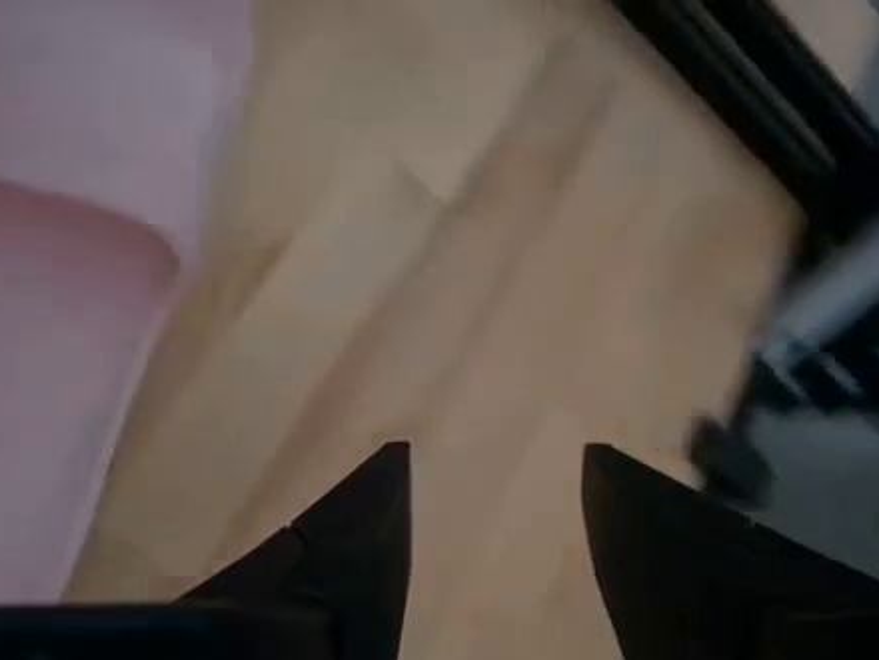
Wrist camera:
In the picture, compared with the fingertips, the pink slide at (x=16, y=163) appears higher.
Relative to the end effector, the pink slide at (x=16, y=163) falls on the left.
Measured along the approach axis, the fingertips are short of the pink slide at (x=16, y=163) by 3.7 inches.
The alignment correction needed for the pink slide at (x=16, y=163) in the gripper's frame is 5.1 inches left and 1.9 inches up.
